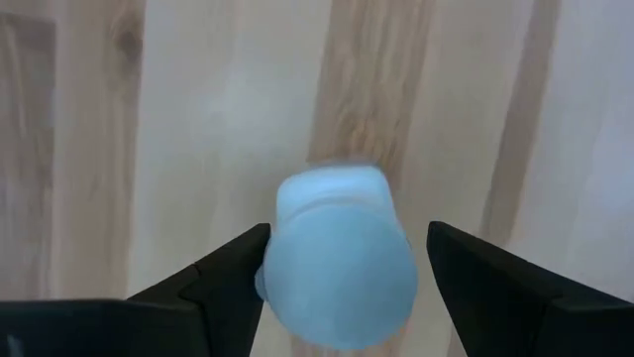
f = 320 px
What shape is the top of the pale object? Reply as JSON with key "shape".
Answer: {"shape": "round"}
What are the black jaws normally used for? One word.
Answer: Gripping
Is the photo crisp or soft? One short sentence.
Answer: The photo is soft and a little blurry.
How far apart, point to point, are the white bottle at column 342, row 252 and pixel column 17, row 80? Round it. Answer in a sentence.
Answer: I'd say 20 cm.
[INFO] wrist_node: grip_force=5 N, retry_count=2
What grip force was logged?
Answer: 5 N
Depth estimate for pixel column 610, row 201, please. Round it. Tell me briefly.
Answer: 16 cm.
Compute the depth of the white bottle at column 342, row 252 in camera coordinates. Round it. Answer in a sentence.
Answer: The camera is 8 cm from the white bottle at column 342, row 252.
